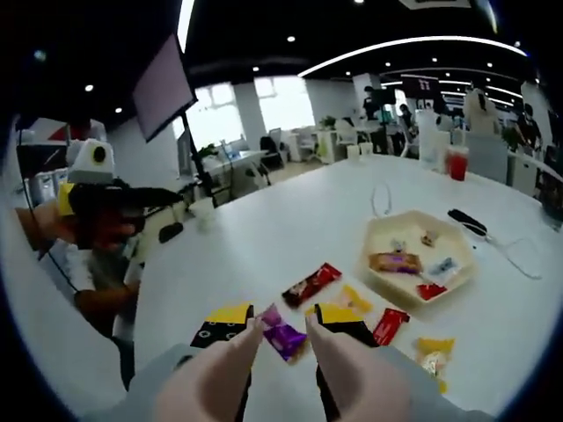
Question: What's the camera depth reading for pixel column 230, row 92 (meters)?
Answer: 3.94 m.

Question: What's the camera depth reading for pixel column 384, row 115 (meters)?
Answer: 2.93 m.

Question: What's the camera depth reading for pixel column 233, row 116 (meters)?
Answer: 4.22 m.

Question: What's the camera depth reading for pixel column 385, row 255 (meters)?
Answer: 0.26 m.

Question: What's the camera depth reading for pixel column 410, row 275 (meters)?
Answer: 0.22 m.

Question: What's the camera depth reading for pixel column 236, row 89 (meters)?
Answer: 3.96 m.

